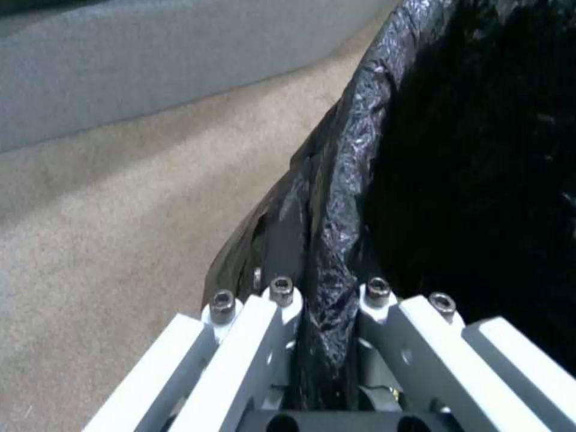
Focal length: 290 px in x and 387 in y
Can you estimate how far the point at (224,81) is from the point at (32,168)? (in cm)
It comes to 31.5 cm.
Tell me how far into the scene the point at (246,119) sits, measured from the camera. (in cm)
57.8 cm from the camera.
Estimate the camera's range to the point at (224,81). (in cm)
Approximately 54.3 cm.
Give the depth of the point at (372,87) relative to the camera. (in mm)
124 mm.
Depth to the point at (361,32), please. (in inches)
The point at (361,32) sits about 30.1 in away.
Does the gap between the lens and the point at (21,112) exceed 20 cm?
yes
